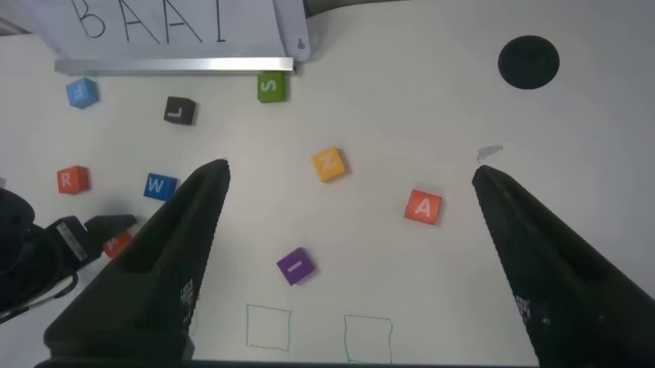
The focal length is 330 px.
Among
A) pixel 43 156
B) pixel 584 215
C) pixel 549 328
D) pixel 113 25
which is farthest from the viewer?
pixel 43 156

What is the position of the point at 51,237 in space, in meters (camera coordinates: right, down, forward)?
(-0.273, 0.050, 0.328)

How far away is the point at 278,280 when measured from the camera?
371 mm

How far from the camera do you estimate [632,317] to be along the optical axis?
66mm

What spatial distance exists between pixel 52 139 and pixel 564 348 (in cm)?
57.4

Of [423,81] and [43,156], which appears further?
[43,156]

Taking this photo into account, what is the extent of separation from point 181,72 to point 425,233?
345 millimetres

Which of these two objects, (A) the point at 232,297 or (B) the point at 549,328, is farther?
(A) the point at 232,297

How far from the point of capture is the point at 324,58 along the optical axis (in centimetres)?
38.7

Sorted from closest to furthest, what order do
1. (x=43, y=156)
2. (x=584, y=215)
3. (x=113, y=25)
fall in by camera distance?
1. (x=584, y=215)
2. (x=113, y=25)
3. (x=43, y=156)

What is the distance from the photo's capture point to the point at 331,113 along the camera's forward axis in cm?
38.0

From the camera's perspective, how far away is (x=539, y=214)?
0.090m

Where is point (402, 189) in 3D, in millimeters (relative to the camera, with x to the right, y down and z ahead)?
(83, 2, 357)

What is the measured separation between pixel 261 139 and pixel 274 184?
0.056 meters

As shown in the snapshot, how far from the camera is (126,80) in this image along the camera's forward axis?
1.424ft

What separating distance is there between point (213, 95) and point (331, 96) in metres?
0.147

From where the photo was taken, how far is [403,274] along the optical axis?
0.349 m

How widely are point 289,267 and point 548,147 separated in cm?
29.5

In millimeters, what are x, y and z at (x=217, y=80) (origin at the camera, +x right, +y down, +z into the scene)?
(-133, -133, 410)

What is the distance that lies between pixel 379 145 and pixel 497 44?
0.167 metres

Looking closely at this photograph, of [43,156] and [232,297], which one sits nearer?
[232,297]

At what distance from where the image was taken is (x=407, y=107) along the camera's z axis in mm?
365

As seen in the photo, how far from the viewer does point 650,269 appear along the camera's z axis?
31.0 cm
